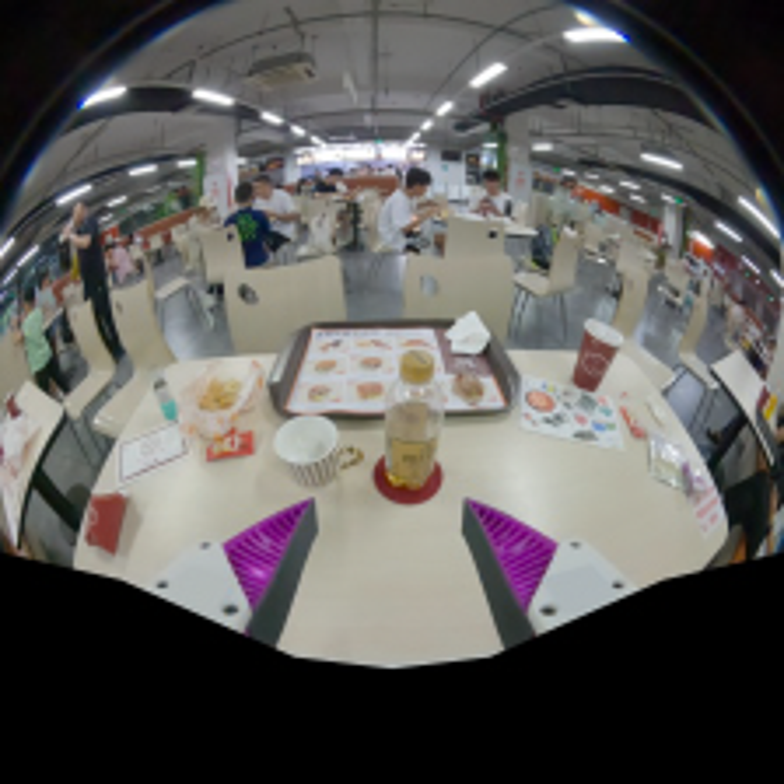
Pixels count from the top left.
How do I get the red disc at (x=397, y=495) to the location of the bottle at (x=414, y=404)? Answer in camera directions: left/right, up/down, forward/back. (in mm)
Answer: 15 millimetres to the right, 118 millimetres up, 89 millimetres back
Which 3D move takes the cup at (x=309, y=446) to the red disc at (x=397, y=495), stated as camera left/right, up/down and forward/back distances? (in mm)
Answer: 118 millimetres to the right, 55 millimetres down, 33 millimetres back
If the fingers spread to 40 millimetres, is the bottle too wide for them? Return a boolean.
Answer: true
